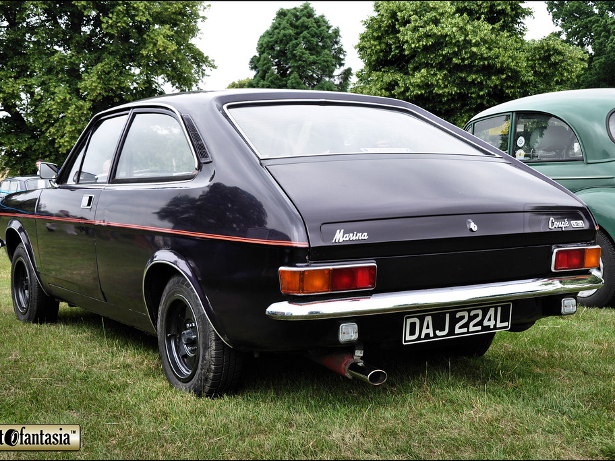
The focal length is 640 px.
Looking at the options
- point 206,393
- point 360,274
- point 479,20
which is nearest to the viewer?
point 360,274

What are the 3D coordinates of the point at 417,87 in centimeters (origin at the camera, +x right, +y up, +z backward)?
(453, 592, -2648)

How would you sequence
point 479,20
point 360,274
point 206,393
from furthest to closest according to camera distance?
point 479,20 > point 206,393 > point 360,274

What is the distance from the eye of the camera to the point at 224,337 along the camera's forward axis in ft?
9.60

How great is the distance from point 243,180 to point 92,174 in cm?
205

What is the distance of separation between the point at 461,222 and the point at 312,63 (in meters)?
35.7

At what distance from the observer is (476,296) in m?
2.82

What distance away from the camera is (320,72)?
38668mm

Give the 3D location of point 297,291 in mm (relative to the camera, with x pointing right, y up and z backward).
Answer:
(-42, -244, -2558)

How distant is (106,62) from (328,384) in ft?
88.3

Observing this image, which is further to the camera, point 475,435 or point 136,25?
point 136,25

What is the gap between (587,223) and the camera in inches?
124

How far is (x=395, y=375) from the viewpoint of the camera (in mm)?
3539

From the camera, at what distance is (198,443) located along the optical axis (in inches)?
106

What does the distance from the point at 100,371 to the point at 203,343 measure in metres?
1.04

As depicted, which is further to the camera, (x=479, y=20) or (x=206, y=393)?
(x=479, y=20)

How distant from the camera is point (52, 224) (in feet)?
14.9

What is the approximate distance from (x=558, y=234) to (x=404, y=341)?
3.04ft

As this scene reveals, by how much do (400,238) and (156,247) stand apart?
134 centimetres

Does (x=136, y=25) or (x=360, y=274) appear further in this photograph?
(x=136, y=25)

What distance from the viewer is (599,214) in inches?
216

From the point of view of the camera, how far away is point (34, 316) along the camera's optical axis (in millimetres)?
5170

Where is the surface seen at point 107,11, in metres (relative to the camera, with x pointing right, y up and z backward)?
(-9.04, 9.93, -28.80)
